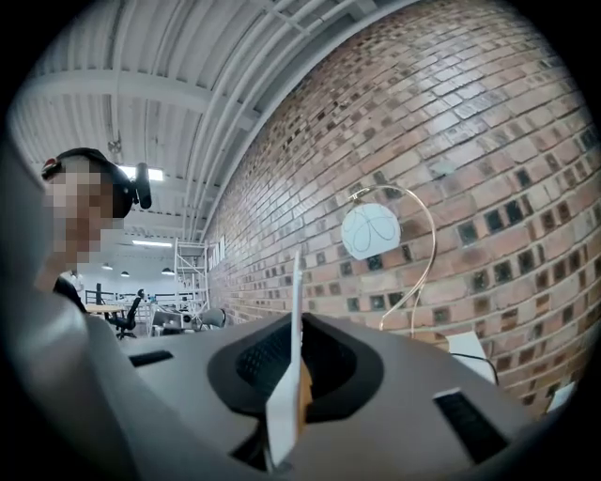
closest to cam between the spot at pixel 221,214 and the spot at pixel 323,122? The spot at pixel 323,122.
How much distance separates the camera from the spot at pixel 416,308? Around 29.0 cm.
nearer the camera? the spot at pixel 260,277 or the spot at pixel 404,122 The spot at pixel 404,122.
How distant is the spot at pixel 323,122 from the spot at pixel 416,308? Around 82.1 cm.
distance from camera to the spot at pixel 208,243? Around 257.9 cm.
Quick one: depth of the spot at pixel 240,278? Around 114.3 cm.
